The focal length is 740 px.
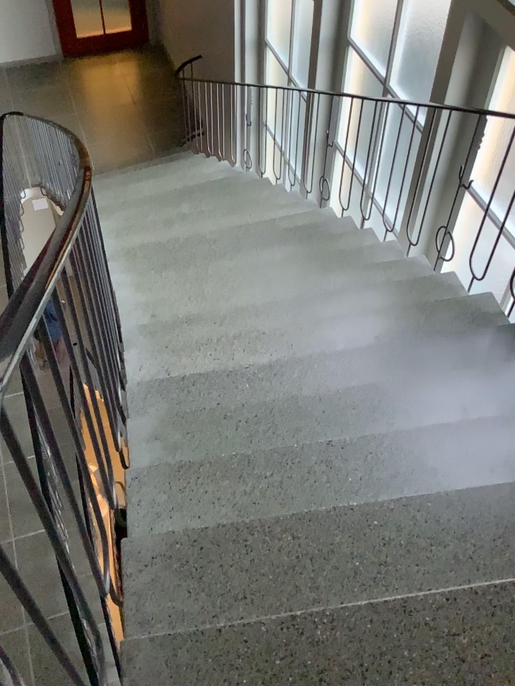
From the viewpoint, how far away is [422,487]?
2007 mm

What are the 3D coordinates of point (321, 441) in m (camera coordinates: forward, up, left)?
(2.23, -0.30, -0.19)

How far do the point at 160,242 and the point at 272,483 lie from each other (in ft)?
9.90

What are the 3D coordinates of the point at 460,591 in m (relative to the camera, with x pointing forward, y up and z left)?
(1.51, -0.51, -0.41)

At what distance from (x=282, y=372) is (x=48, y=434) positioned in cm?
173

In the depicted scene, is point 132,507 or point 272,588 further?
point 132,507

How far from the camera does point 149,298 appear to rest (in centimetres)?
379

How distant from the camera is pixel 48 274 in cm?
129

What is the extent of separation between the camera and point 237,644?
4.66 feet

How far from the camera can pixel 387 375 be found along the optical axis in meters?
2.63

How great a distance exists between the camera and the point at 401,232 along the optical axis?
4.25m

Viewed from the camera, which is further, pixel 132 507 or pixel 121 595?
pixel 132 507

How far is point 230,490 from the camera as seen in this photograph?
6.62 ft

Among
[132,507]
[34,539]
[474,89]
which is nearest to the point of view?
[34,539]

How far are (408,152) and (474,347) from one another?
6.13 ft

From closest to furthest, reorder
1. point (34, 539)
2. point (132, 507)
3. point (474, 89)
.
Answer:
1. point (34, 539)
2. point (132, 507)
3. point (474, 89)

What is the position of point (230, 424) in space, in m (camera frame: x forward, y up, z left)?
(2.40, -0.26, 0.09)

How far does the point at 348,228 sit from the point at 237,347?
192 cm

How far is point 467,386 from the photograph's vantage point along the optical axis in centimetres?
251

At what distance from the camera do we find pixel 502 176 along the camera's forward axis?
379cm

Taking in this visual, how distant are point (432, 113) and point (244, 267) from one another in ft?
4.21

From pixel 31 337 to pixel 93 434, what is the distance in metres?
0.56

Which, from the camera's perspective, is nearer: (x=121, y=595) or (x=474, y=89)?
(x=121, y=595)
